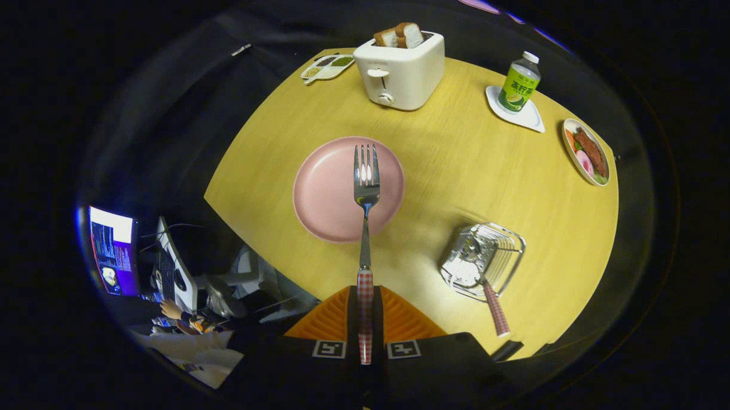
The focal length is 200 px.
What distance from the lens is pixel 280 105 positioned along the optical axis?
48.1cm

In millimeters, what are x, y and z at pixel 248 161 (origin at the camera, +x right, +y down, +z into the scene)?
(-301, -132, 435)

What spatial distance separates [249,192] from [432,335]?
1.531 ft

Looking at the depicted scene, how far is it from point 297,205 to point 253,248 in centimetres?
17.0

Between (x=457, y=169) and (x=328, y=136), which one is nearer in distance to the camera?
(x=457, y=169)

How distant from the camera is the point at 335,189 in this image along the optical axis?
347 mm

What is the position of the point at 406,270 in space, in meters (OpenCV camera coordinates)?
(0.066, 0.119, 0.290)

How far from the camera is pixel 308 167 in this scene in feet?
1.166

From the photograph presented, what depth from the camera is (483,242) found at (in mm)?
263

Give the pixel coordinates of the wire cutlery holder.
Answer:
[489, 260]

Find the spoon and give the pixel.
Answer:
(486, 284)

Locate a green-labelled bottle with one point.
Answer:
[519, 80]

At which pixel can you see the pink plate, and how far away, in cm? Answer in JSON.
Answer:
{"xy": [325, 194], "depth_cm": 34.9}

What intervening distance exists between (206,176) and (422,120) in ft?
3.396

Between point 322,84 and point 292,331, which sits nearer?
point 292,331

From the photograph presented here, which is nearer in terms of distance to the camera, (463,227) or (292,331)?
(292,331)

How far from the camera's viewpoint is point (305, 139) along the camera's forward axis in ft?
1.330

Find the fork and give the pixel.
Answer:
(365,230)

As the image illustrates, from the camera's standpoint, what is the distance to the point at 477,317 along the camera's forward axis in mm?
239

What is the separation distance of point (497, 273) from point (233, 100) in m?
1.203

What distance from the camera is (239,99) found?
690 mm

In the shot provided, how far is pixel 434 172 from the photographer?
0.317 m

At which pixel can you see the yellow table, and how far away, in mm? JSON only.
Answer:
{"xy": [459, 164], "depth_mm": 310}
